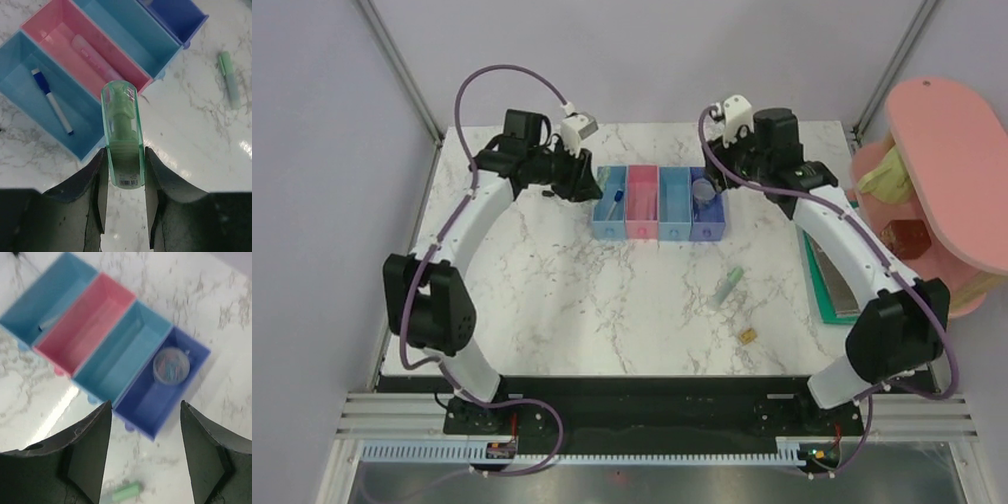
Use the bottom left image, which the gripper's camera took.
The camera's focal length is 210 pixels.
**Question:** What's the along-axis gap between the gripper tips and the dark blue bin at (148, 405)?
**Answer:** That'd be 4.8 in.

